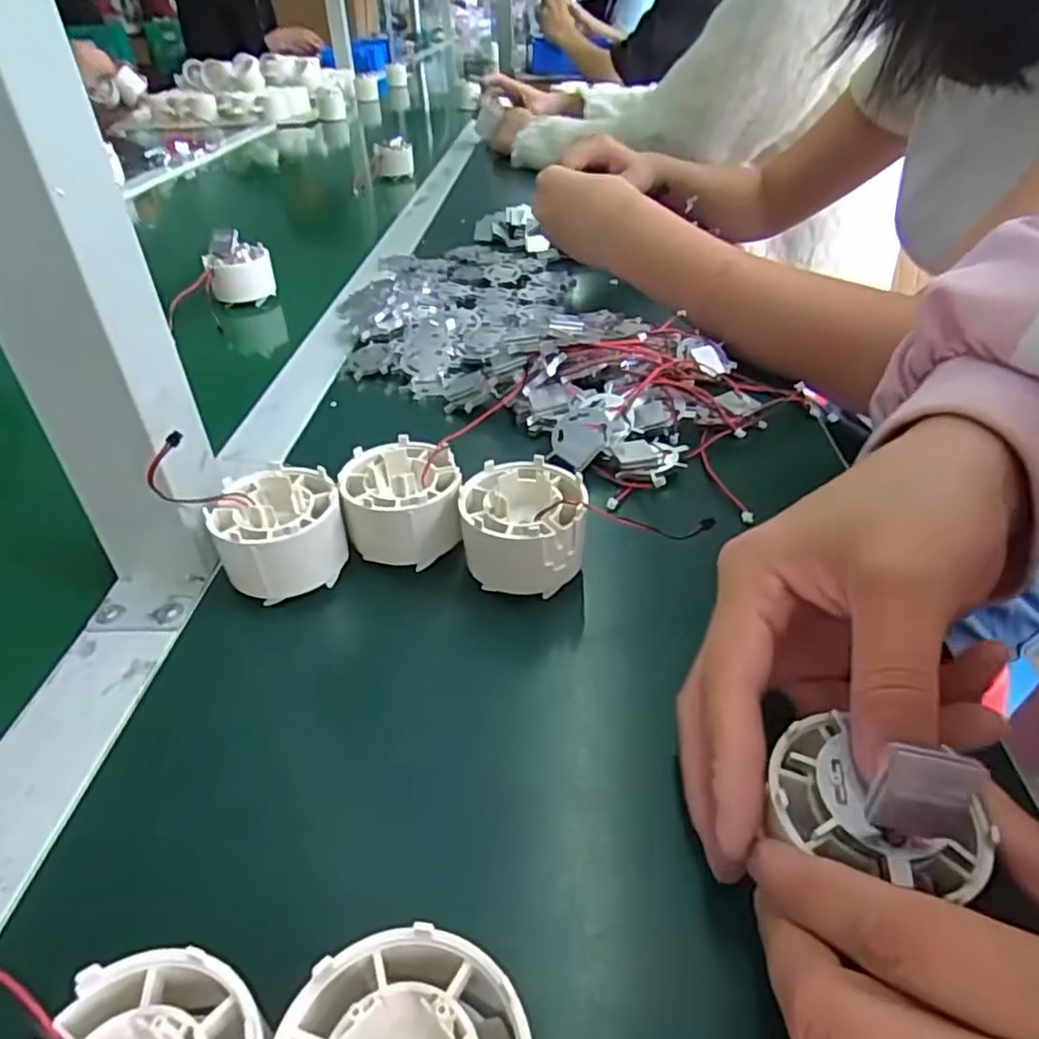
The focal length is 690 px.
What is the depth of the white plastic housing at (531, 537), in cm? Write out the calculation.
Opposite edges: (541, 456), (541, 598)
Physical size ≈ 5.9 cm
Size in pixels = 598 − 456 = 142 px
Depth = focal length × physical size ÷ size in pixels = 690 × 5.9 ÷ 142 = 28.7 cm
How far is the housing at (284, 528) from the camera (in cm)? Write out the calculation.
Opposite edges: (207, 532), (338, 491)
Physical size ≈ 5.8 cm
Size in pixels = √((338 − 207)² + (532 − 491)²) = 137 px
Depth = focal length × physical size ÷ size in pixels = 690 × 5.8 ÷ 137 = 29.2 cm
